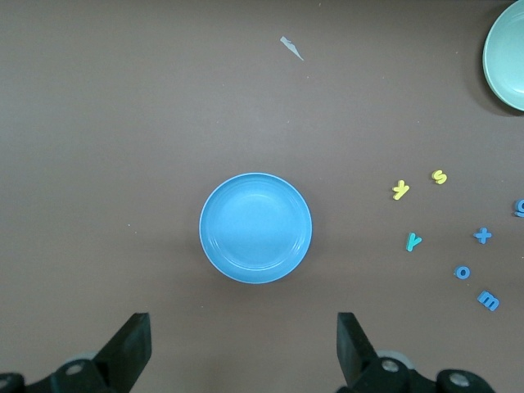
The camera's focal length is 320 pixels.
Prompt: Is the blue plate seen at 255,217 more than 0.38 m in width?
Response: No.

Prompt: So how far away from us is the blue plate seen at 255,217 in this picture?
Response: 0.572 m.

